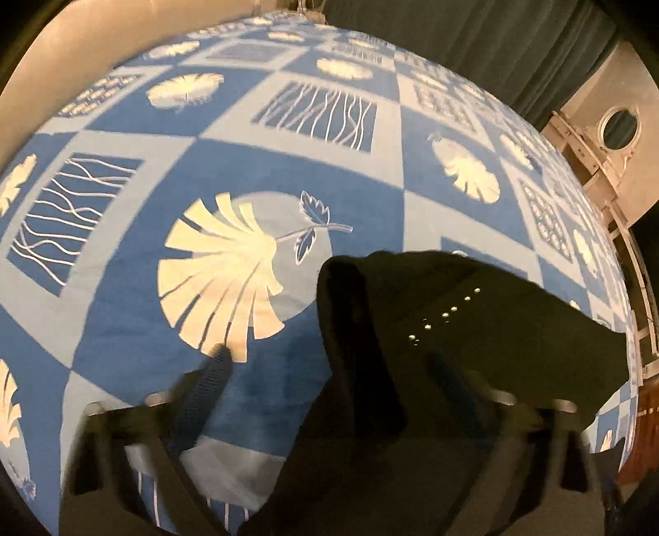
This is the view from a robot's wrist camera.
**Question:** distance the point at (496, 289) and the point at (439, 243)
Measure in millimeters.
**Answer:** 72 millimetres

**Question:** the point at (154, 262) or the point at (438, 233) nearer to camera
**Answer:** the point at (154, 262)

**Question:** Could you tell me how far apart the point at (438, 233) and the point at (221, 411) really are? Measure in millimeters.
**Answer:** 237 millimetres

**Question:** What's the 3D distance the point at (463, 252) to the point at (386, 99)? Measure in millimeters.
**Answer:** 320 millimetres

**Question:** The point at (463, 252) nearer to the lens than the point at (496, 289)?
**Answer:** no

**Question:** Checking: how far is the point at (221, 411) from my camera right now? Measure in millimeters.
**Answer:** 126 millimetres

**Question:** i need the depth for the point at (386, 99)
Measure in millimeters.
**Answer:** 363 millimetres

